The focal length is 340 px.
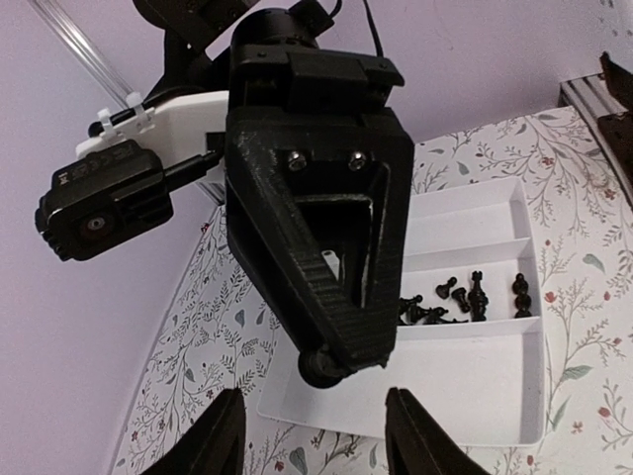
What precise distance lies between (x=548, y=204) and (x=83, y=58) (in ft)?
2.658

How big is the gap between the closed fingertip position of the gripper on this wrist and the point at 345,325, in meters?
0.029

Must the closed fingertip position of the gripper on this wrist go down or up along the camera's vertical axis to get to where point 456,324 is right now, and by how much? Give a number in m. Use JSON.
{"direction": "down", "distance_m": 0.026}

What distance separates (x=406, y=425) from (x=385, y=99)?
107 mm

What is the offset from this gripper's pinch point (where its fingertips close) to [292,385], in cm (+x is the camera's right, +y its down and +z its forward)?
(-2.4, 11.6, 25.3)

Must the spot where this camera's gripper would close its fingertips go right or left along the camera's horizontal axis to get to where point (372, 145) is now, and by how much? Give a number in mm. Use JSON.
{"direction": "right", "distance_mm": 20}

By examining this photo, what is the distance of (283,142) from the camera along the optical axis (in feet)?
0.338

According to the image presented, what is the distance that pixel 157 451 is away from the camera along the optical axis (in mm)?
375

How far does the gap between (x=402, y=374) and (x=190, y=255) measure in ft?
1.763

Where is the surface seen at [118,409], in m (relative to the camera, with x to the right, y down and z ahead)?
(-0.346, 0.312, 0.473)

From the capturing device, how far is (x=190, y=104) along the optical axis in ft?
0.387

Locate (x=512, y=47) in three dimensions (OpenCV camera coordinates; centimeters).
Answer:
(29.4, -27.5, 38.7)

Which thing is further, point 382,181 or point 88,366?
point 88,366

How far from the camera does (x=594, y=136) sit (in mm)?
314

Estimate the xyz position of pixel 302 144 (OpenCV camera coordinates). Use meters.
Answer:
(-0.004, -0.028, 0.105)

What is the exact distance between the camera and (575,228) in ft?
0.899

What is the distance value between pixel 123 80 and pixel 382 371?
68.7cm

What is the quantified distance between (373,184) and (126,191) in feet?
0.288

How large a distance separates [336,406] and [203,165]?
0.276 meters

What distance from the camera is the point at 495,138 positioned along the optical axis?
1.349 feet

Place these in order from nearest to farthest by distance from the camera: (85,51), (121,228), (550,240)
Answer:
1. (121,228)
2. (550,240)
3. (85,51)

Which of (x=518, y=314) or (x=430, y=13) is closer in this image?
(x=518, y=314)

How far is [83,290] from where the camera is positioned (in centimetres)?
47.7

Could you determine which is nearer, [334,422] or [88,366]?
[334,422]

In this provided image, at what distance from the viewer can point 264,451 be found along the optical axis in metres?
0.308

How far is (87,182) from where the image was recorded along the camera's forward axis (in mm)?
99

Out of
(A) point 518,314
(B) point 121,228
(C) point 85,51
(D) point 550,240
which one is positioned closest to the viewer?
(B) point 121,228
